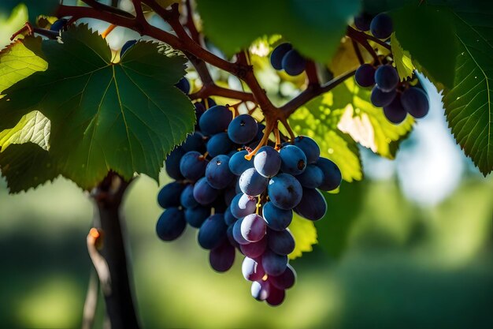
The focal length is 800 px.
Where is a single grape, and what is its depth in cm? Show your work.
Pixel: (212, 232)
Edge pixels: (203, 248), (222, 214)
Span in the image = sqrt((222 - 203)^2 + (248 - 214)^2) = 39 px
Real span ≈ 1.9 cm
Depth = focal length * real span / span in the image = 800 * 1.9 / 39 = 39.0 cm
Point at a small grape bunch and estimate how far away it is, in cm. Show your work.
Pixel: (244, 195)
Edge pixels: (178, 86), (294, 280)
Span in the image = sqrt((294 - 178)^2 + (280 - 86)^2) = 226 px
Real span ≈ 10.8 cm
Depth = focal length * real span / span in the image = 800 * 10.8 / 226 = 38.2 cm
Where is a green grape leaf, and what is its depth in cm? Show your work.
Pixel: (328, 132)
Edge pixels: (311, 100), (358, 180)
Span in the image = sqrt((358 - 311)^2 + (180 - 100)^2) = 93 px
Real span ≈ 5.3 cm
Depth = focal length * real span / span in the image = 800 * 5.3 / 93 = 45.6 cm
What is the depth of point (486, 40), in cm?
34.3
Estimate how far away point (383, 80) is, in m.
0.404
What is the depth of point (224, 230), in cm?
40.0
